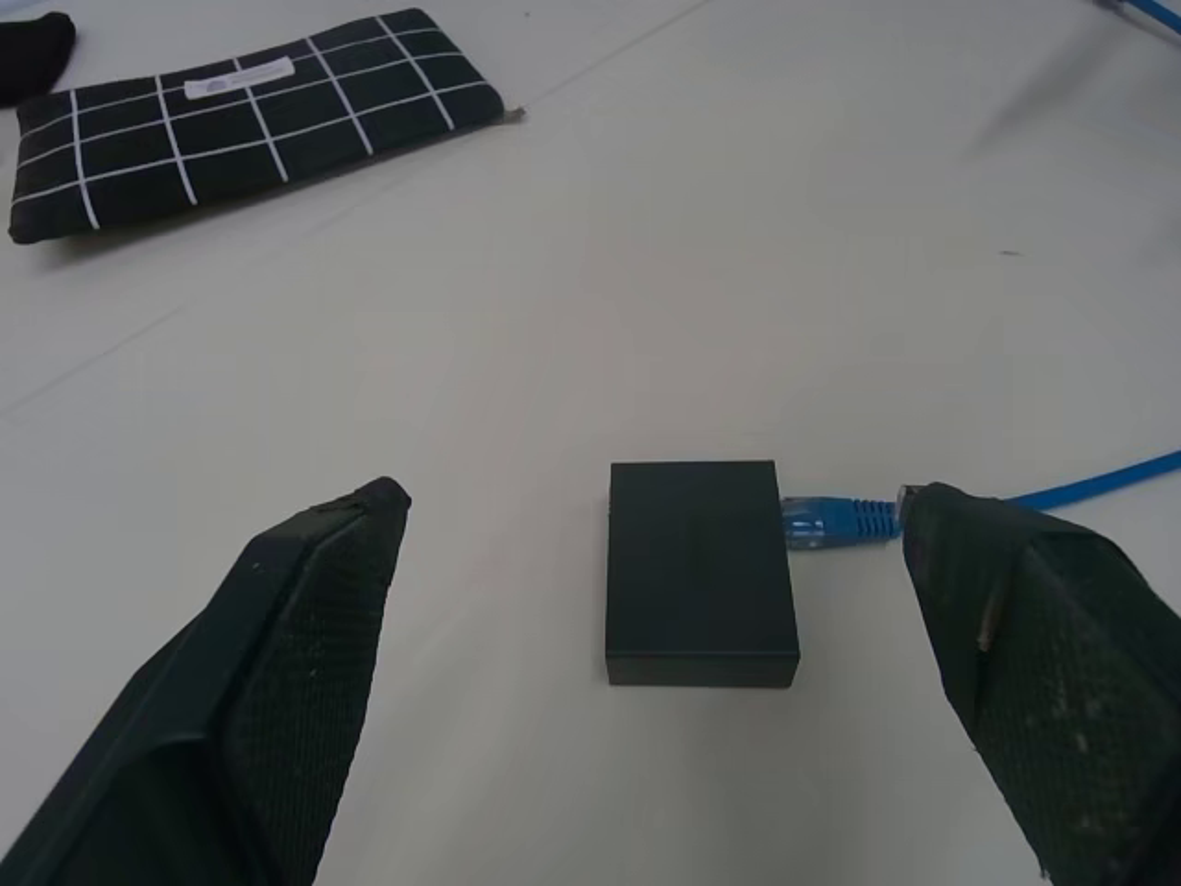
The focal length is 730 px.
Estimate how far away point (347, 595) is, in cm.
8.0
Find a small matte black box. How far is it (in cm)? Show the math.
Position in the image: (703, 573)
Edge pixels: (703, 462), (703, 685)
Span in the image = 685 - 462 = 223 px
Real span: about 5.7 cm
Distance from the camera = focal length * real span / span in the image = 730 * 5.7 / 223 = 18.7 cm
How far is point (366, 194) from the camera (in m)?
0.323
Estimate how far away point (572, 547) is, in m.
0.207
